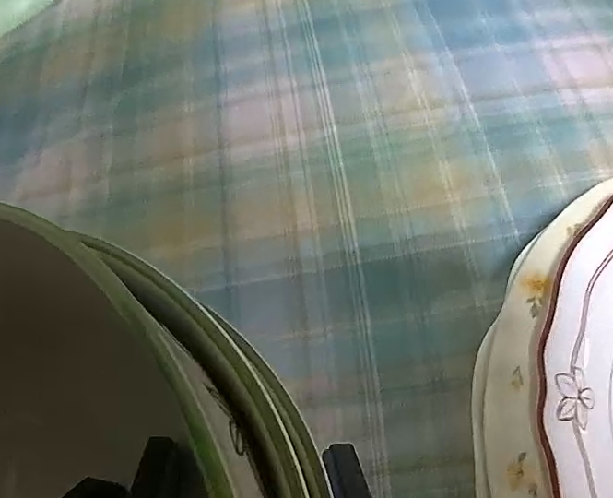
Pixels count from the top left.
point (240, 155) → the plaid tablecloth located at (346, 80) length (inches) = 2.9
point (240, 155) depth (from camera) (inches) = 11.6
nearer of the plaid tablecloth located at (346, 80) and the nested green bowls located at (32, 495) = nested green bowls
